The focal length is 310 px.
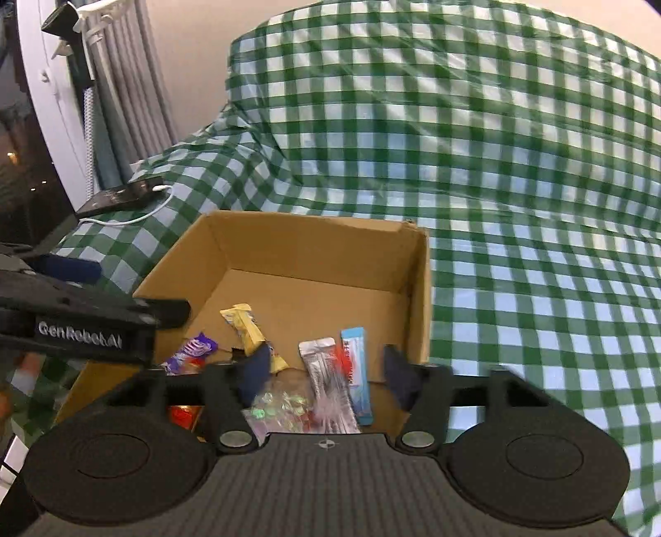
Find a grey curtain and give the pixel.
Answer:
[120,83]

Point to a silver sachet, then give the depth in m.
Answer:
(326, 380), 0.295 m

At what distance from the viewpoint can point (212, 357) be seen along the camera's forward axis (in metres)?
0.336

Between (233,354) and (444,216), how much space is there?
429 millimetres

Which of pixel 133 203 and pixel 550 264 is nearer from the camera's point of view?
pixel 133 203

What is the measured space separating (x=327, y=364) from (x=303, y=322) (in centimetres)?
7.4

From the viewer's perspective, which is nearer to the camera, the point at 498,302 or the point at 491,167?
the point at 498,302

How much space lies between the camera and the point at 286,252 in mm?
395

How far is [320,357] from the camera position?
0.318 metres

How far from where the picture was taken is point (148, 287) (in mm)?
294

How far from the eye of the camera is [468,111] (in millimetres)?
460

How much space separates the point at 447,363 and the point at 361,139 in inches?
17.07

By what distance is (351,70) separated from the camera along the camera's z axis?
49.1 cm

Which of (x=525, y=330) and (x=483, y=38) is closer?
(x=525, y=330)

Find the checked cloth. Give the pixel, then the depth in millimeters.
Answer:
(516,185), 495 millimeters

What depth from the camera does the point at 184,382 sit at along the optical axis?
3.10 inches

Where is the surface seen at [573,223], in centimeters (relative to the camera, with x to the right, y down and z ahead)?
(48.1, -10.3, 45.7)

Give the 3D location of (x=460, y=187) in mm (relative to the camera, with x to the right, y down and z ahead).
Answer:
(254, -170, 538)

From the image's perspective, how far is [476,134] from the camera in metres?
0.475

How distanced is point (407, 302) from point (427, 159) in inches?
12.38
